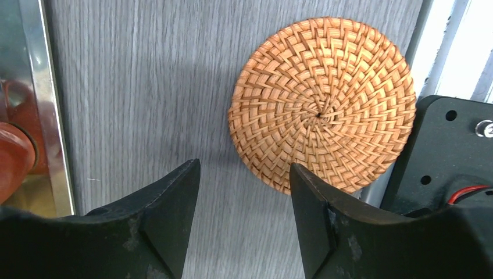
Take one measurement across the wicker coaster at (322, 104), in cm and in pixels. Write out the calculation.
True span ≈ 10.7 cm
Edges: (230, 106), (415, 104)
Span in pixels = √((415 - 230)² + (106 - 104)²) = 185 px
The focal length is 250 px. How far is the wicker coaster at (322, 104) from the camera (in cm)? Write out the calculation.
Distance from the camera = focal length · true span / span in pixels = 250 · 10.7 / 185 = 14.5 cm
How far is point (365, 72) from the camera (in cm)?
14.1
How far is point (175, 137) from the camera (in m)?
0.16
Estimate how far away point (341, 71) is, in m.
0.14
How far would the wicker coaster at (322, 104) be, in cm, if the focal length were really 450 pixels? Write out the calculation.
Distance from the camera = focal length · true span / span in pixels = 450 · 10.7 / 185 = 26.0 cm
